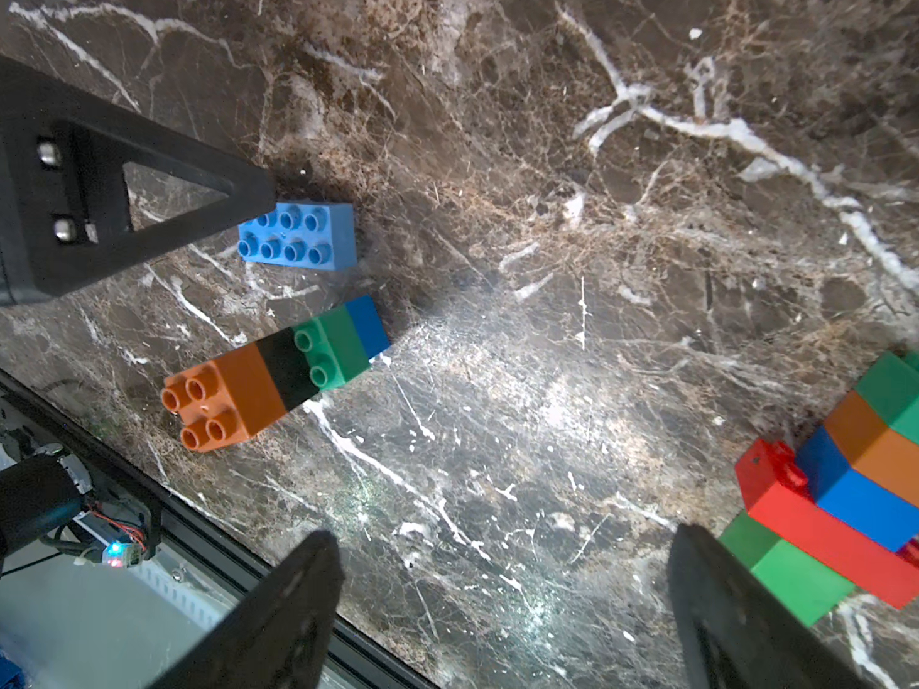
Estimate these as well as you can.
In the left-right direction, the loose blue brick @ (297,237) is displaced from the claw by 11.2 cm to the left.
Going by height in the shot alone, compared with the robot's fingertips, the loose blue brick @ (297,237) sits higher.
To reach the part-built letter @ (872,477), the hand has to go right.
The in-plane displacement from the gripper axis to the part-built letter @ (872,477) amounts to 13.4 cm to the right and 3.4 cm down.
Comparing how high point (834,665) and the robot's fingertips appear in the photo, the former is lower.
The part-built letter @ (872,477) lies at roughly 15.6 cm from the camera.
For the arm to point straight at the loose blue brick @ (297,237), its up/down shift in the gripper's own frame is 2.1 cm up.
